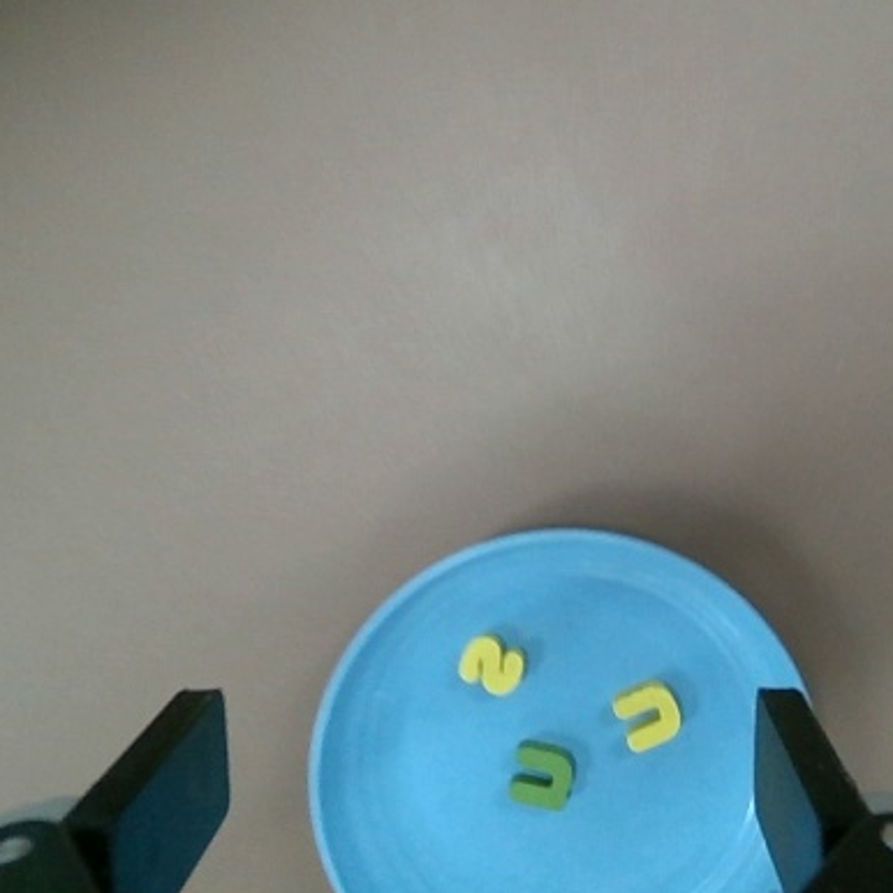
How far should you strafe to line up with the green arch in mm?
Should be 8 mm to the right.

Would the green arch remain out ahead of the end effector after it moves 300 mm forward?
No.

